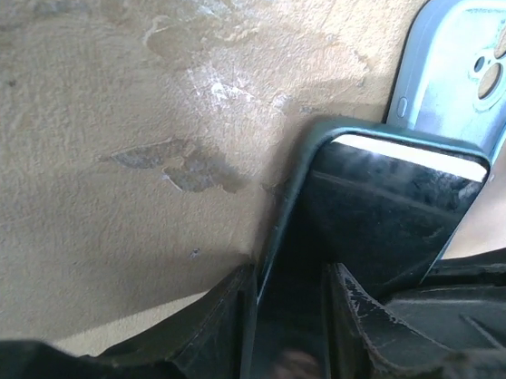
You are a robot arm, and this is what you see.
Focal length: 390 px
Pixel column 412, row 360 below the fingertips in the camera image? Yes.
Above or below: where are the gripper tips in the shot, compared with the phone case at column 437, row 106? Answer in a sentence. In the shot, the gripper tips are below the phone case at column 437, row 106.
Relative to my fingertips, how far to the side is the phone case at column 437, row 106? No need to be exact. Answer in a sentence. Seen from the wrist camera, the phone case at column 437, row 106 is offset from the fingertips by 6 cm right.
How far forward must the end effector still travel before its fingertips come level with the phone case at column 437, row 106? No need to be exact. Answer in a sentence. Along where the gripper points, the separation between its tips and the phone case at column 437, row 106 is 5 cm.
